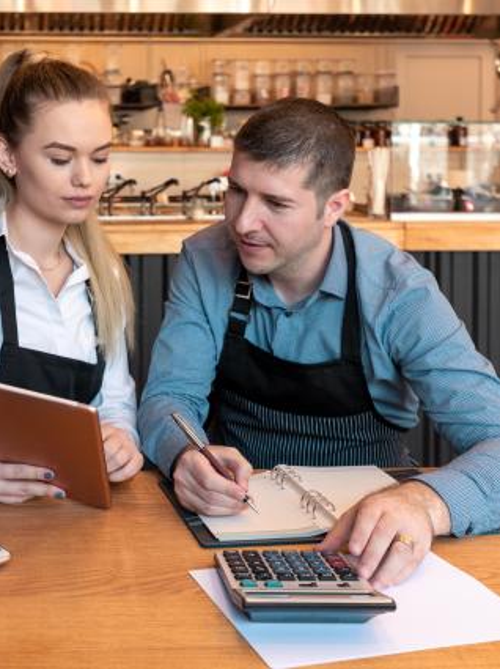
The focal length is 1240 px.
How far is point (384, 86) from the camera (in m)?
8.422
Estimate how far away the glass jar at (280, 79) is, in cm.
835.9
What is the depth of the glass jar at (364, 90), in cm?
846.9
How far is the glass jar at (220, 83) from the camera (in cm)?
833.6
